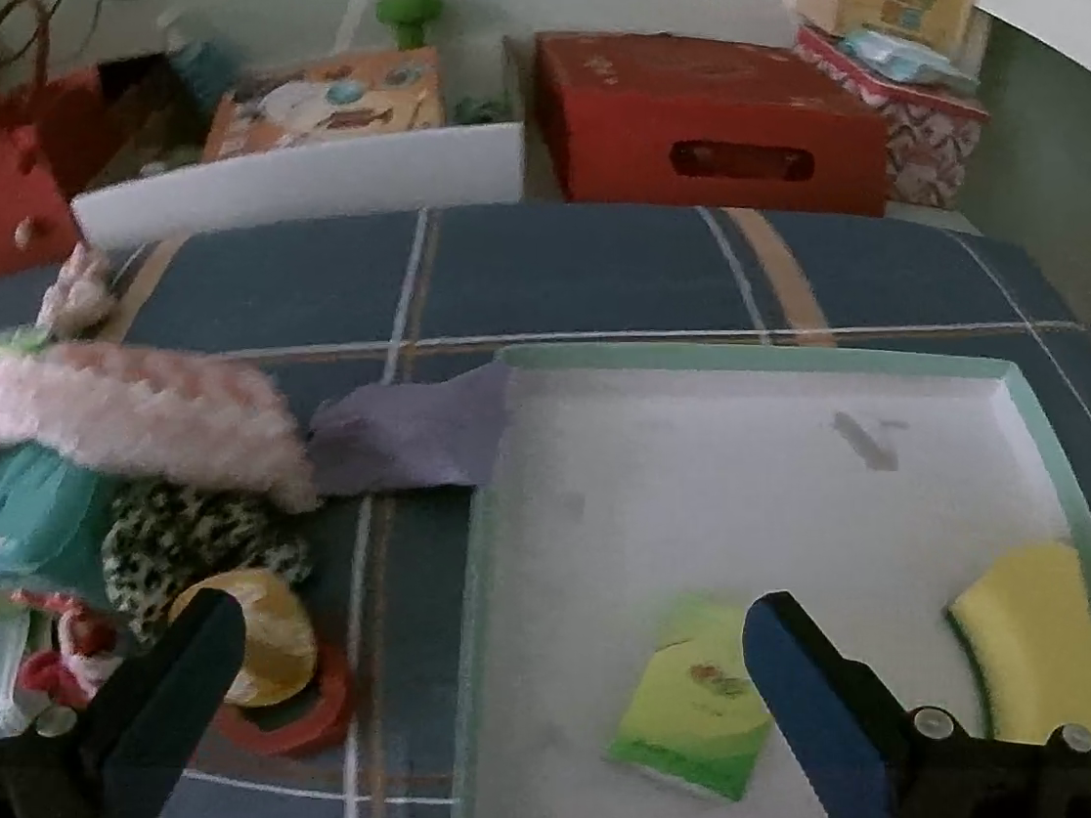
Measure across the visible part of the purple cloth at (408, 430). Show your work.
Real size ~ 4.2 cm
Edge pixels: (405, 383), (413, 488)
Size in the image = sqrt((413 - 405)**2 + (488 - 383)**2) = 105 px
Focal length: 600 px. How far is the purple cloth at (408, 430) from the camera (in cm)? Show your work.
Distance from the camera = focal length * real size / size in the image = 600 * 4.2 / 105 = 24.0 cm
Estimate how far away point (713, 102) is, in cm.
44.3
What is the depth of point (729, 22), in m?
0.587
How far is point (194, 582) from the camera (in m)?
0.195
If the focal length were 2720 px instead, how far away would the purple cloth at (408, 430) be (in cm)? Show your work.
Distance from the camera = focal length * real size / size in the image = 2720 * 4.2 / 105 = 108.8 cm
